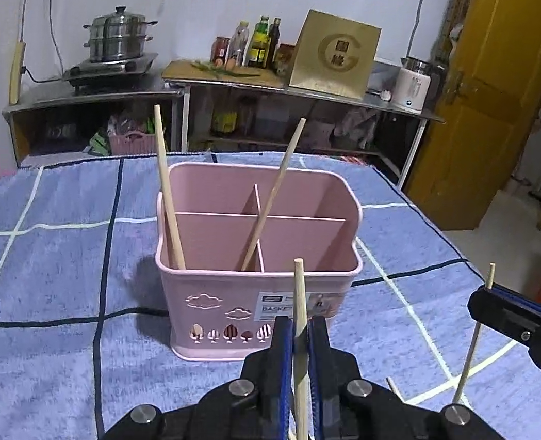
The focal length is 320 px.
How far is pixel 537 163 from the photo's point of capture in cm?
274.4

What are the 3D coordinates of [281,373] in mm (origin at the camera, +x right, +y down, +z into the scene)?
(2, 44, 85)

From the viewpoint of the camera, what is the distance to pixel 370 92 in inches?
52.20

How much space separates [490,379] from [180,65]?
1336 millimetres

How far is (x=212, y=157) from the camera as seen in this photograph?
1.727 feet

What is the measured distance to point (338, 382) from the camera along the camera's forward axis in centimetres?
7.9

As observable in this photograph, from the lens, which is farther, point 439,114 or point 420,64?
point 439,114

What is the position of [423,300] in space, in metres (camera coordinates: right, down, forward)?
(0.185, 0.097, 0.344)

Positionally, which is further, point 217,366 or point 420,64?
point 420,64

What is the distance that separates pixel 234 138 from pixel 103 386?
53.57 inches

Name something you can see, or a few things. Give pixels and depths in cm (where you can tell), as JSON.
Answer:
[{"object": "cloth", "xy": [22, 346]}, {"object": "yellow door", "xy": [476, 114], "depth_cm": 133.8}, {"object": "steamer pot", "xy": [117, 36], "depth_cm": 95.1}, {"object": "pink divided basket", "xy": [213, 295], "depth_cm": 21.4}]

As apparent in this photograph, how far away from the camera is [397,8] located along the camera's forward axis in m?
1.302

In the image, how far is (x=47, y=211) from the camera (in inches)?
14.87

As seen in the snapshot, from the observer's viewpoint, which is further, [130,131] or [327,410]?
[130,131]

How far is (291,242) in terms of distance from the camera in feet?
0.824

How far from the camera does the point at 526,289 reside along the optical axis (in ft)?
4.820

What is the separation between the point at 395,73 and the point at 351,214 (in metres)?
1.349

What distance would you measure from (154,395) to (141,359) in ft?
0.121
